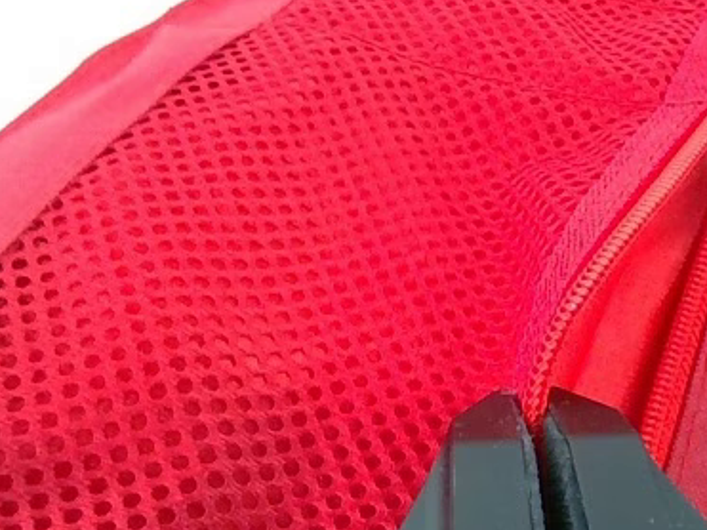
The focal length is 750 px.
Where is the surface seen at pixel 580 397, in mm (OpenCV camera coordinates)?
(27, 16, 85)

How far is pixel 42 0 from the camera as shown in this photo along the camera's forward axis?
0.219 m

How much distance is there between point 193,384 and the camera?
4.65 inches

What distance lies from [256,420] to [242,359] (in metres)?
0.011

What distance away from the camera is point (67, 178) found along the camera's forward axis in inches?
5.62

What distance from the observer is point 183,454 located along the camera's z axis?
0.111 metres

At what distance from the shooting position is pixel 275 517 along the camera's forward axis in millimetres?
106

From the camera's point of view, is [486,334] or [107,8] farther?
[107,8]

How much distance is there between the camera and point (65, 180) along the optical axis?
0.467ft

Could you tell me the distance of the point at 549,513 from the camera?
0.071 metres

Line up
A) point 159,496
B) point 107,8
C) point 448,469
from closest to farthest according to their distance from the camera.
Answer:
point 448,469
point 159,496
point 107,8

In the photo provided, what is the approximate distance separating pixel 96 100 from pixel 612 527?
135mm

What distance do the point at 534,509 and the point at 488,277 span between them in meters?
0.067

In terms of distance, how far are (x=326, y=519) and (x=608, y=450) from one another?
4.9cm

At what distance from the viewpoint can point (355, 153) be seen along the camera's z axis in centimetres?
15.0

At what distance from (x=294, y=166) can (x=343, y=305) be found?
0.106 feet

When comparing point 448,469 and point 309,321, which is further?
point 309,321

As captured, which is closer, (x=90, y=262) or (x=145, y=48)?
(x=90, y=262)

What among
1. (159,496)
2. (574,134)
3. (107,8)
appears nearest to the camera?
(159,496)

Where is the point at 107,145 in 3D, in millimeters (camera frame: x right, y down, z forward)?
(-45, -22, 148)

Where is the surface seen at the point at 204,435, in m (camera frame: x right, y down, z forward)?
(-0.022, 0.026, 0.114)

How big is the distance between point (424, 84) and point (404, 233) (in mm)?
40

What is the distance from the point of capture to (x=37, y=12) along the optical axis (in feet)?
0.709
